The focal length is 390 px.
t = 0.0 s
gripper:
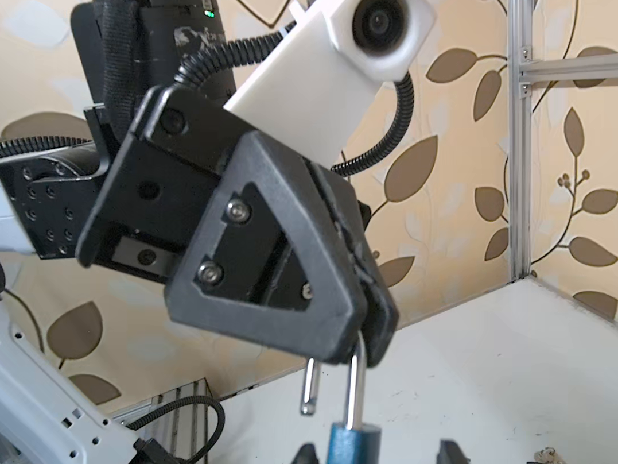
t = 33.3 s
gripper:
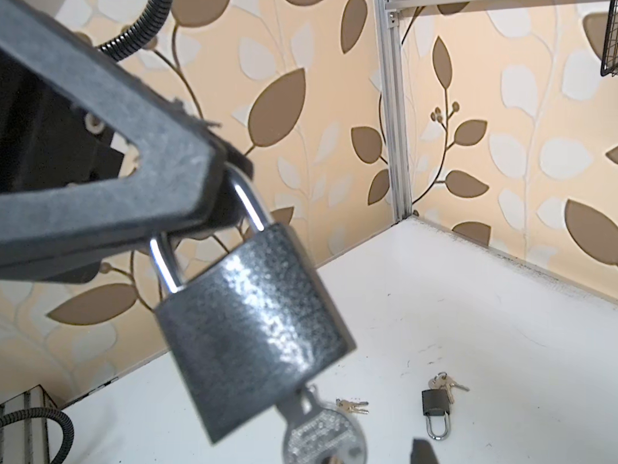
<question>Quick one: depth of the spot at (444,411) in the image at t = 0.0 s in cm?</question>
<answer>54.8</answer>
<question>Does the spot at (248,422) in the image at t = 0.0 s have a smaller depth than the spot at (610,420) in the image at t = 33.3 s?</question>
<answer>Nope</answer>
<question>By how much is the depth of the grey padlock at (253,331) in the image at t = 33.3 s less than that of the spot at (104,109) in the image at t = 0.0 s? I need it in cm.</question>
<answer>15.2</answer>
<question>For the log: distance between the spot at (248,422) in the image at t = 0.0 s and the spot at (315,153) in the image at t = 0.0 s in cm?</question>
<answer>58.0</answer>
